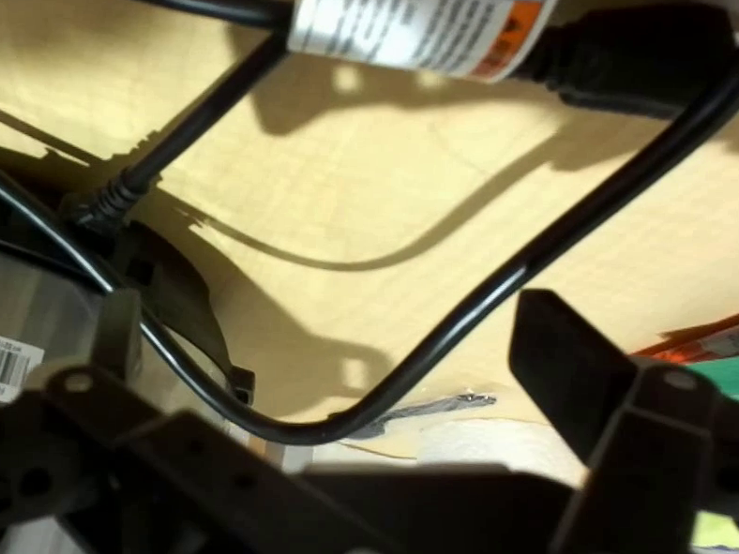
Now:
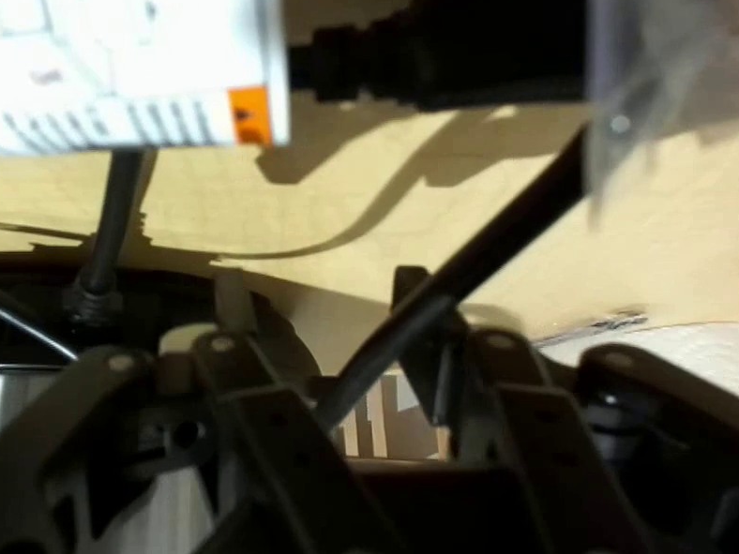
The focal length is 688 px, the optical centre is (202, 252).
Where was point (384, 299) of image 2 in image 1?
[305, 319]
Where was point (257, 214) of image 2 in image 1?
[274, 178]
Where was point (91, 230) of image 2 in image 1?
[120, 149]
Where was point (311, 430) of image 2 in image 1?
on the gripper
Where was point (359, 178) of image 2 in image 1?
[379, 165]
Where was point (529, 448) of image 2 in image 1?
on the gripper
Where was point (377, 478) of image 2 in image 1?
on the gripper
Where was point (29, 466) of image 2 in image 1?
on the gripper
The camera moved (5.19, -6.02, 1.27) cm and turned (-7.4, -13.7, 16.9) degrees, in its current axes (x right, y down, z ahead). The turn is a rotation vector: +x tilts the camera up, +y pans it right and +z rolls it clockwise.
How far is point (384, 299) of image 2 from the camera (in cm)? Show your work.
Match in image 1: (305, 319)
Lens distortion: small
Corrected for the turn = (305, 319) rotated by (7.4, 13.7, -16.9) degrees = (483, 172)
Parallax in y = 172 − 299 = -127 px
Pixels from centre = 172 − 252 = -80 px
Depth = (focal length × move down − pixels from centre × move ahead) ÷ parallax = (688 × (-6.02) − (-80) × 1.27) ÷ (-127) = (-4141.76 − (-101.6)) ÷ (-127) = -4040.16 ÷ (-127) = 31.8 cm
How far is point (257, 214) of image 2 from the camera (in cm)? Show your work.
Match in image 1: (274, 178)
Lens distortion: small
Corrected for the turn = (274, 178) rotated by (7.4, 13.7, -16.9) degrees = (409, 36)
Parallax in y = 36 − 214 = -178 px
Pixels from centre = 36 − 252 = -216 px
Depth = (focal length × move down − pixels from centre × move ahead) ÷ parallax = (688 × (-6.02) − (-216) × 1.27) ÷ (-178) = (-4141.76 − (-274.32)) ÷ (-178) = -3867.44 ÷ (-178) = 21.7 cm
